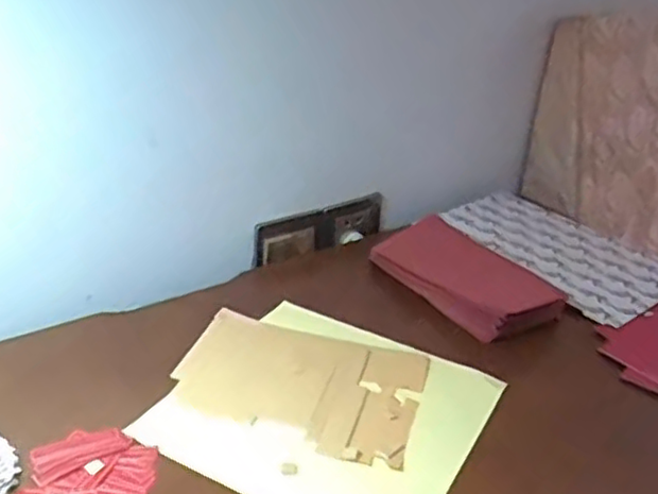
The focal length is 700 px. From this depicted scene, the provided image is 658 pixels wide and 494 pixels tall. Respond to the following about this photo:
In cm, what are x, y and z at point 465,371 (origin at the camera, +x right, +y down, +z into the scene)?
(11.7, 10.7, 59.7)

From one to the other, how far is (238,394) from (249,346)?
2.38 inches

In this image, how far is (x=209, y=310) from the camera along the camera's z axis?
25.53 inches

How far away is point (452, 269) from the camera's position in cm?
69.3

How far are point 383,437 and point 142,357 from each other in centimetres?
22.4

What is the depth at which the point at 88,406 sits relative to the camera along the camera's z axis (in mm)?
554

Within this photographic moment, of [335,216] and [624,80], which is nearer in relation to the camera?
[335,216]

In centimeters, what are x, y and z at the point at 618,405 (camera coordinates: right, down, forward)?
(24.4, 13.4, 58.4)

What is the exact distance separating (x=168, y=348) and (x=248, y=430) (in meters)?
0.141

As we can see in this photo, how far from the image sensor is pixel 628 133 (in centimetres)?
98.0

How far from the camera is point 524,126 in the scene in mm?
901

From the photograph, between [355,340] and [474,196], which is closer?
[355,340]

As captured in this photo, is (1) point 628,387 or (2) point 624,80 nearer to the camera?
(1) point 628,387

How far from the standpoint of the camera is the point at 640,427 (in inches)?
22.11

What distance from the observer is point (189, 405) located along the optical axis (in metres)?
0.529

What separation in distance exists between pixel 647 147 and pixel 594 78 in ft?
0.700

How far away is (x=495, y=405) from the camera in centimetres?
56.5

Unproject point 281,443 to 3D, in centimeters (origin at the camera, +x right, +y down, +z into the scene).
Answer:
(-3.4, 14.1, 50.2)

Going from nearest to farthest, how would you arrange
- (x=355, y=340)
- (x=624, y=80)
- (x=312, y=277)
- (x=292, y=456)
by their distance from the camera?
(x=292, y=456) < (x=355, y=340) < (x=312, y=277) < (x=624, y=80)

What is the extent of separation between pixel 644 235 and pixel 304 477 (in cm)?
86.7

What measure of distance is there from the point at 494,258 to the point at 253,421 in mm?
322

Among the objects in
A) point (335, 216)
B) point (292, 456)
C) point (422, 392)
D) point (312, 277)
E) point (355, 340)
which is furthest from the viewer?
point (335, 216)

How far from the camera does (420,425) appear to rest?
0.531m
